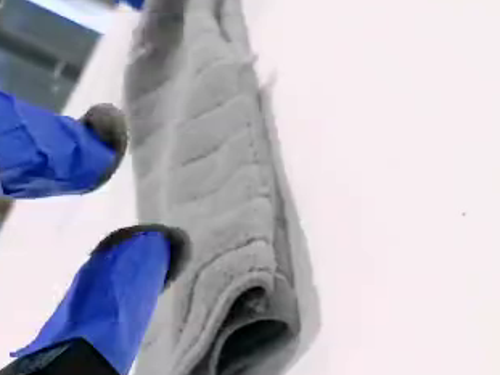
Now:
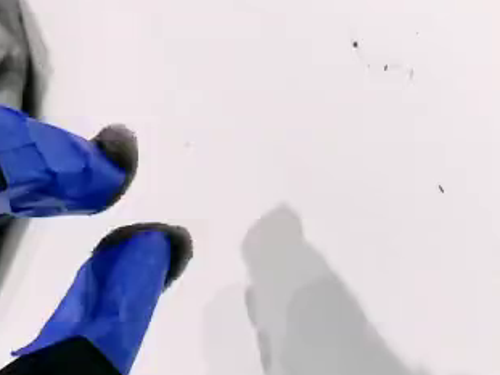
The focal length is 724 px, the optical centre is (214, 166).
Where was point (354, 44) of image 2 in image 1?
out of view
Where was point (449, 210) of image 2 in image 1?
out of view
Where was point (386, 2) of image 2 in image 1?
out of view
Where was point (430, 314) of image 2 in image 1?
out of view
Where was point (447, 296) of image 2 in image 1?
out of view
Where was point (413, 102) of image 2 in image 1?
out of view
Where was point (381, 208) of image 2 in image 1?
out of view
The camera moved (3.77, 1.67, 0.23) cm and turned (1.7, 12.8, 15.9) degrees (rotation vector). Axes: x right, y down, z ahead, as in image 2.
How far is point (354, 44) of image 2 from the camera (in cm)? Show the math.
Same point in image 1: out of view, so can't triangulate
Estimated depth ≈ 13.7 cm
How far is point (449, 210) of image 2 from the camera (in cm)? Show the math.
Same point in image 1: out of view, so can't triangulate
Estimated depth ≈ 11.2 cm
